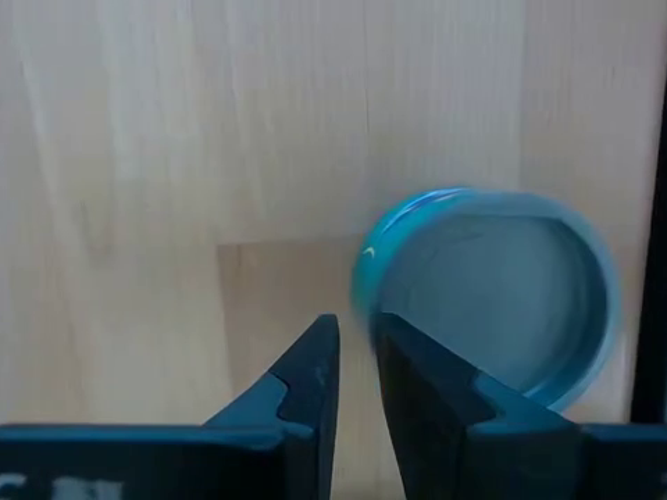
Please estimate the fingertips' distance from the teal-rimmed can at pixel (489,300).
Approx. 5.3 centimeters
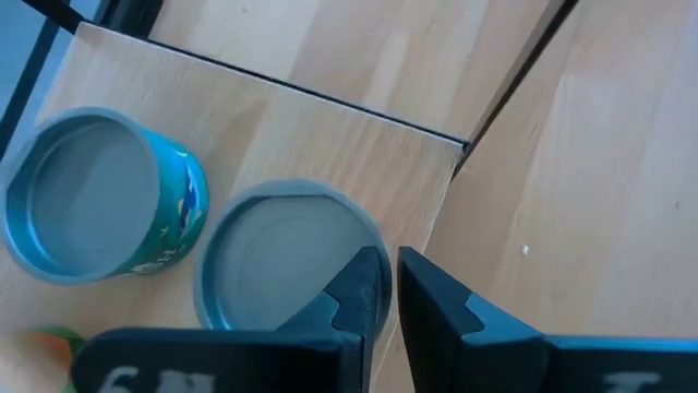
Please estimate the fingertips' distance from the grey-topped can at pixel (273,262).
Approx. 4.4 centimeters
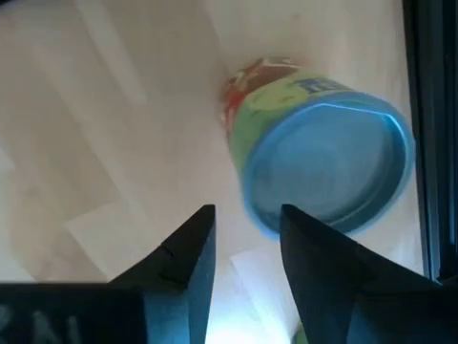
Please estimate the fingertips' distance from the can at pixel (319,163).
Approx. 4.2 centimeters
